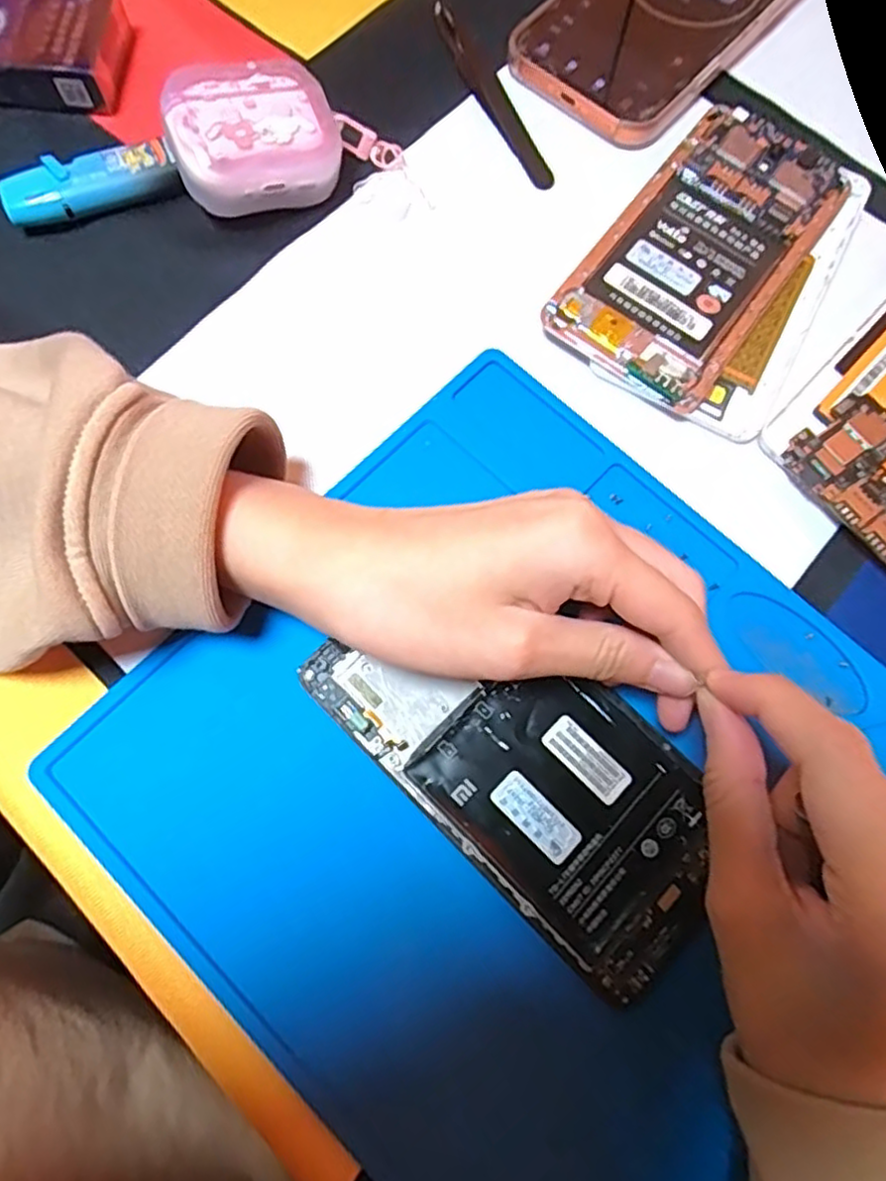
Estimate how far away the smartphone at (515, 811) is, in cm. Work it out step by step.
Edges: (323, 643), (657, 977)
Physical span parallel to the image plane: about 15.7 cm
Span in pixels = sqrt((657 - 323)^2 + (977 - 643)^2) = 472 px
Focal length: about 680 px
Distance = focal length * physical span / span in pixels = 680 * 15.7 / 472 = 22.6 cm
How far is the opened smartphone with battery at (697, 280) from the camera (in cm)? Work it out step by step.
Edges: (788, 134), (605, 378)
Physical span parallel to the image plane: about 12.5 cm
Span in pixels = sqrt((788 - 605)^2 + (378 - 134)^2) = 305 px
Distance = focal length * physical span / span in pixels = 680 * 12.5 / 305 = 27.9 cm
